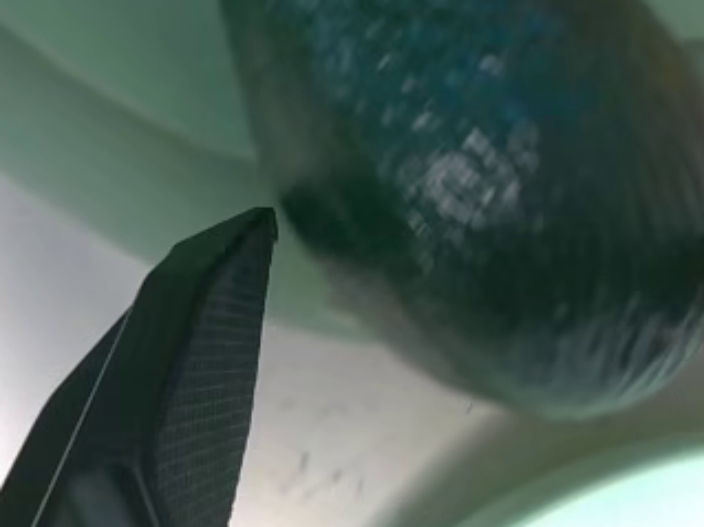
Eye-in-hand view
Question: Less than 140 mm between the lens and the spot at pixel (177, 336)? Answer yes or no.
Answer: Yes.

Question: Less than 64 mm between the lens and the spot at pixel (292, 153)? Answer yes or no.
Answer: No.

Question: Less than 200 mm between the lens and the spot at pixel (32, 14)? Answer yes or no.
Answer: Yes.

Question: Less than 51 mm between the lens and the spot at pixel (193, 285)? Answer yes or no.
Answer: No.

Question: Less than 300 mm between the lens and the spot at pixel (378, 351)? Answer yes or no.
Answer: Yes.

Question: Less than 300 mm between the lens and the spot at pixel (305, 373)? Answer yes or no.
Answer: Yes.

